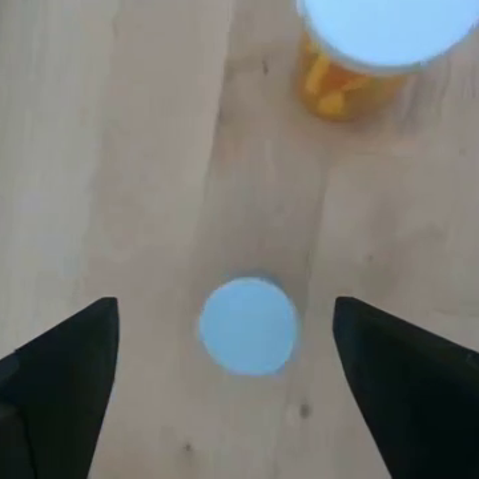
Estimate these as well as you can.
Query: How far away along the pointing direction is the cap @ (382, 35) from the gripper fingertips? Roughly is fine.
Result: 0.02m.
Query: How do I reposition the tool tip sideways and up or down so it's aimed at the cap @ (382, 35)? Roughly is fine.
Result: Right 0.04m, up 0.07m.
